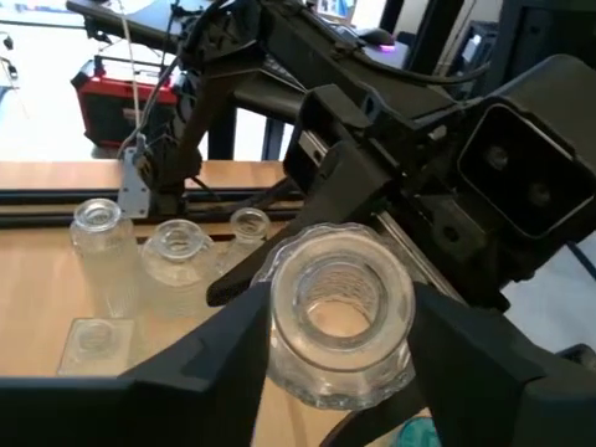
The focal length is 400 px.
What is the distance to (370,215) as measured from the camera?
0.558 ft

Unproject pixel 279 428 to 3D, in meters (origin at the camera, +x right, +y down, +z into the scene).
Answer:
(-0.023, 0.257, 0.498)

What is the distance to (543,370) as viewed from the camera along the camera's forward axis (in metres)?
0.06

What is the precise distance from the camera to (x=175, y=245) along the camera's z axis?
0.38 metres

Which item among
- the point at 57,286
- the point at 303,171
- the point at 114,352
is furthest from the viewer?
the point at 57,286

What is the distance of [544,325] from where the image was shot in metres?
1.73

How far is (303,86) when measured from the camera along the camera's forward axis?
310 millimetres

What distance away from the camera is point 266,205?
711mm

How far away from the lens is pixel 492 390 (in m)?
0.07

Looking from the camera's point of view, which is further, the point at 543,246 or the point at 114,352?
the point at 114,352

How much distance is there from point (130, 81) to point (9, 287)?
152.0 centimetres

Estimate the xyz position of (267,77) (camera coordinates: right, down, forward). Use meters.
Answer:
(-0.073, -0.349, 0.964)

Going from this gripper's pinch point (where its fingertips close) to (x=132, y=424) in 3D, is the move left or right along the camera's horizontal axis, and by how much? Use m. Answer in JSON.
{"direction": "left", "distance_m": 0.025}

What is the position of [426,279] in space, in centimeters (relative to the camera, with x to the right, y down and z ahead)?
(5.1, 2.3, 16.0)

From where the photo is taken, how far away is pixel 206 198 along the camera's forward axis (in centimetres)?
73.9

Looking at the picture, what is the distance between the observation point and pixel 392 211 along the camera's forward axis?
0.565 ft

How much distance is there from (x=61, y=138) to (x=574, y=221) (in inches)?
92.88

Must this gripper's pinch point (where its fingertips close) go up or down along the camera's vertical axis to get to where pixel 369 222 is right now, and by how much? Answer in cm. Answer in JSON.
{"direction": "up", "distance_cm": 2.0}

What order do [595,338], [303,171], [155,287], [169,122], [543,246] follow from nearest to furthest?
[543,246], [303,171], [155,287], [169,122], [595,338]

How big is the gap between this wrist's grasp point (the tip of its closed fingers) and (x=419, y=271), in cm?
6.5

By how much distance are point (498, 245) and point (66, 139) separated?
7.610 ft

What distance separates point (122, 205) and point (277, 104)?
1.369 ft

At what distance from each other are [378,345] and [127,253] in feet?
0.99

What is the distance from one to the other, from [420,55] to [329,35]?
1.022ft

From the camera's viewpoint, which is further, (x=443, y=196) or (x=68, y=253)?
(x=68, y=253)

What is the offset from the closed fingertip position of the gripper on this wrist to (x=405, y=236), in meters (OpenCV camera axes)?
(0.035, -0.015, 0.059)
